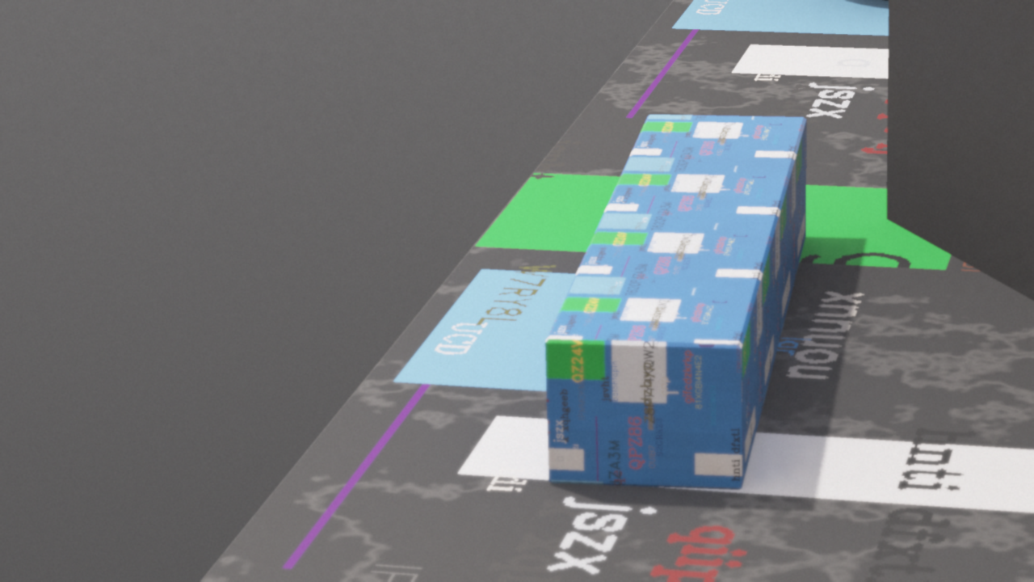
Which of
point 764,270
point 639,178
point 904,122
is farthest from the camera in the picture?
point 904,122

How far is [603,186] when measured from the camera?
968 millimetres

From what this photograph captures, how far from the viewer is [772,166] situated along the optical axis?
85.8 cm

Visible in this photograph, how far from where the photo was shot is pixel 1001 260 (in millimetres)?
871

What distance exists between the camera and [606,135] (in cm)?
102.0

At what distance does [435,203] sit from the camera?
3688mm

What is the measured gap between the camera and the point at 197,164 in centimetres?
386.5

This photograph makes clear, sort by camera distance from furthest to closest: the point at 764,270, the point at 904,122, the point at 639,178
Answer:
the point at 904,122 > the point at 639,178 > the point at 764,270

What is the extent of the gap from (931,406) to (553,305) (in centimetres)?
12.4

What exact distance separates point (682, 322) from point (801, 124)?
0.17 meters

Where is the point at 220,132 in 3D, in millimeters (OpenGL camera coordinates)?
(-372, 199, -3997)

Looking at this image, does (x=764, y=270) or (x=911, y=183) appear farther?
(x=911, y=183)

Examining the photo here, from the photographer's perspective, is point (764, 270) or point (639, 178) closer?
point (764, 270)

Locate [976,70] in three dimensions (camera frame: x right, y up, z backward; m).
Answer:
(0.125, 0.060, -0.868)

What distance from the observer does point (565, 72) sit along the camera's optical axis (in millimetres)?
4222

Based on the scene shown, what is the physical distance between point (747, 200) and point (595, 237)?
0.159 ft

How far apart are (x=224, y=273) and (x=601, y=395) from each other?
2.75 meters

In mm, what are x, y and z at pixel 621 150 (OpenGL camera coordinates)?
(33, 44, -1003)

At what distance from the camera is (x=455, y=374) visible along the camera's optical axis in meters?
0.82

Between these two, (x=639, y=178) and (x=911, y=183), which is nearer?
(x=639, y=178)

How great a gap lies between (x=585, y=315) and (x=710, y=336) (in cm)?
3.3

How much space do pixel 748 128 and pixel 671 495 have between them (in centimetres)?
18.4

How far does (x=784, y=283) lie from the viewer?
0.84 m
